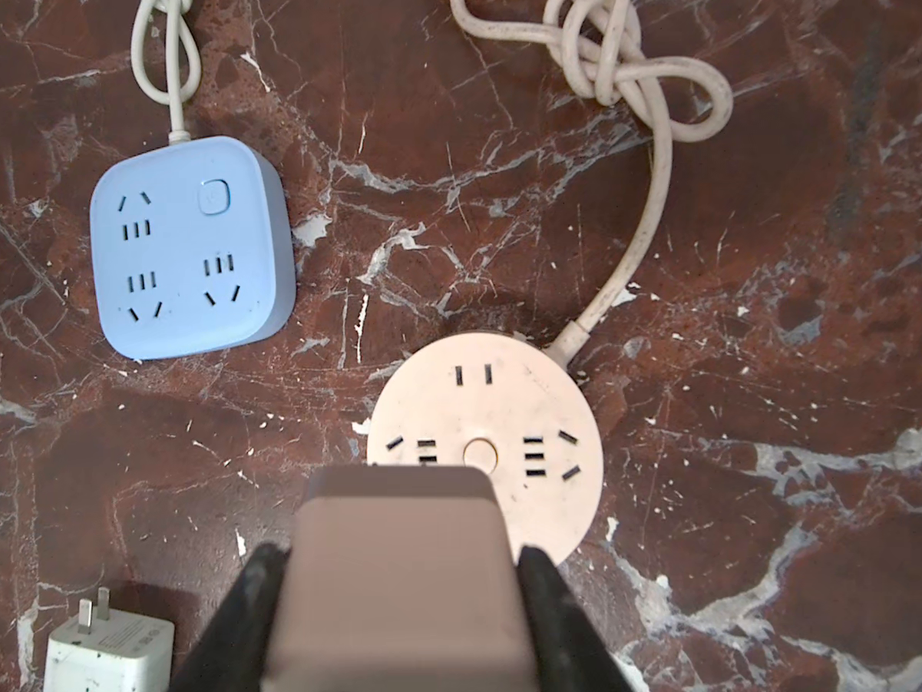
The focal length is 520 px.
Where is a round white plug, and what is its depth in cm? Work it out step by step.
Position in the image: (481, 402)
Edges: (398, 370), (598, 498)
Size in pixels = sqrt((598 - 398)^2 + (498 - 370)^2) = 237 px
True size: about 9.6 cm
Depth = focal length * true size / size in pixels = 520 * 9.6 / 237 = 21.1 cm
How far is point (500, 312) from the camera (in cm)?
25.5
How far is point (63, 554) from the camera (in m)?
0.291
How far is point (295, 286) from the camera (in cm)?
27.1
